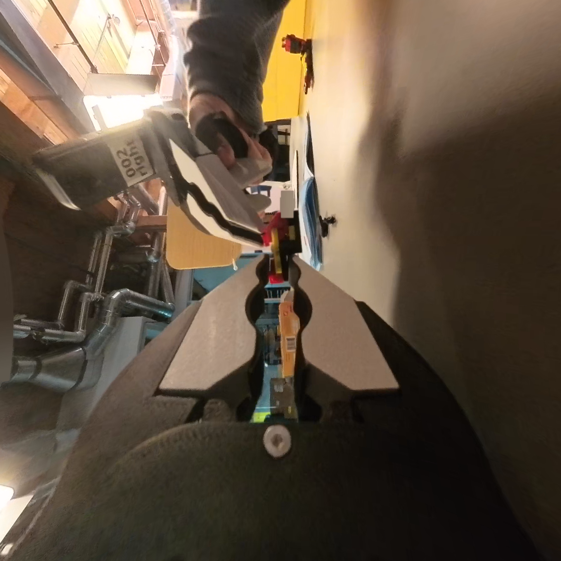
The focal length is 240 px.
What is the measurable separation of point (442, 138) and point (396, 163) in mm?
30

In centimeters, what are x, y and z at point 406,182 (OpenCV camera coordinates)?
(5.4, -4.2, 10.2)

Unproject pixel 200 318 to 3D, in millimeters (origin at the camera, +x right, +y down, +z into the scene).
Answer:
(-29, 14, 87)

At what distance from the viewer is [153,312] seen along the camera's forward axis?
3.392m

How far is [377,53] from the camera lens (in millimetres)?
128

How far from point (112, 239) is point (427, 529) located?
3.722 metres

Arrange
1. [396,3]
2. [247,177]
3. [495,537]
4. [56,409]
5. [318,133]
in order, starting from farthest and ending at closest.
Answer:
[56,409] → [318,133] → [247,177] → [396,3] → [495,537]

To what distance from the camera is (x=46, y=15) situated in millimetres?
2556

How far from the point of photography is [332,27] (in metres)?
0.222

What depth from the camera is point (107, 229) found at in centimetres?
292.2

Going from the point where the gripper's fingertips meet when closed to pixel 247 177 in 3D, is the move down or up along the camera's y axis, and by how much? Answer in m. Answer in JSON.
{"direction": "up", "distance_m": 0.059}

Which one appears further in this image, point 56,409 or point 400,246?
point 56,409

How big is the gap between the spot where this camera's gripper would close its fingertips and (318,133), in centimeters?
22.8

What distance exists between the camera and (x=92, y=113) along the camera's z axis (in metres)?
0.762

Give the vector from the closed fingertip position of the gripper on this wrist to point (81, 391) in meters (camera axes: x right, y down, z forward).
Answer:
(-2.184, 1.228, 2.430)

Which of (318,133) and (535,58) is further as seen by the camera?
(318,133)

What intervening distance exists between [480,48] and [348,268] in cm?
13.3

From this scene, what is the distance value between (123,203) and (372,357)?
389.9cm

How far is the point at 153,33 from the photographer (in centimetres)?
442.2

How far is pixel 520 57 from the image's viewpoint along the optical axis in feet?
0.177

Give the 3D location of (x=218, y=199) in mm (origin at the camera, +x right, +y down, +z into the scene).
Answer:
(-40, -52, 152)

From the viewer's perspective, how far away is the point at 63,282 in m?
2.613

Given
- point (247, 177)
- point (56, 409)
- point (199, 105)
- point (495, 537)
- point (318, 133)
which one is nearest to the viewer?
point (495, 537)

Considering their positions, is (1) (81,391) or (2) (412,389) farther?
(1) (81,391)

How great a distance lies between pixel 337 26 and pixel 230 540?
0.313 metres

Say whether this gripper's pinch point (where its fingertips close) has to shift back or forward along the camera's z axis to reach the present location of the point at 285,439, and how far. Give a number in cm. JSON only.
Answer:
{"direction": "back", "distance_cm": 10.0}

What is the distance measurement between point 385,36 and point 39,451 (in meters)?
3.130
